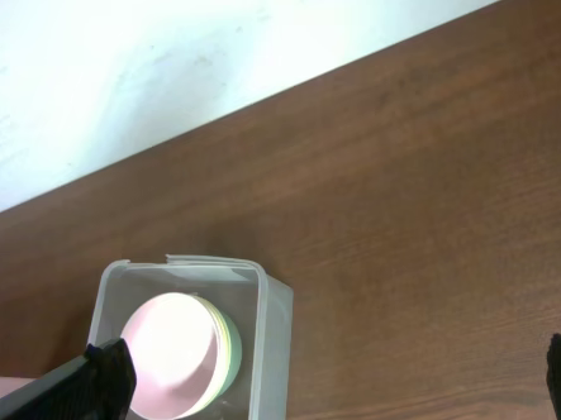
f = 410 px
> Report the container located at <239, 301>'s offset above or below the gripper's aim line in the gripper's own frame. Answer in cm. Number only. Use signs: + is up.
-21.9
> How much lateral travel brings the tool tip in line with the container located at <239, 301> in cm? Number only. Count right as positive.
-10.6
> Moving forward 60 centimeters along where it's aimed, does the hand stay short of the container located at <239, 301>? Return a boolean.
false
